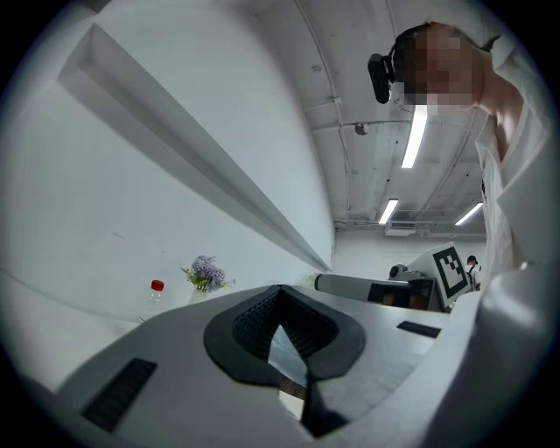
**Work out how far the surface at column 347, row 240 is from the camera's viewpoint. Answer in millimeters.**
4485mm

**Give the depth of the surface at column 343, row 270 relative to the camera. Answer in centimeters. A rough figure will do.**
408cm

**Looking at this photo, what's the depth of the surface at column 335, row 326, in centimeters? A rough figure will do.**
5cm

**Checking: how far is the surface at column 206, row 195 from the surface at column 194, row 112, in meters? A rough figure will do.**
0.36m

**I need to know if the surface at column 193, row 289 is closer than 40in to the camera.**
yes

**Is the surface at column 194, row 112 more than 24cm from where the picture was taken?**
yes

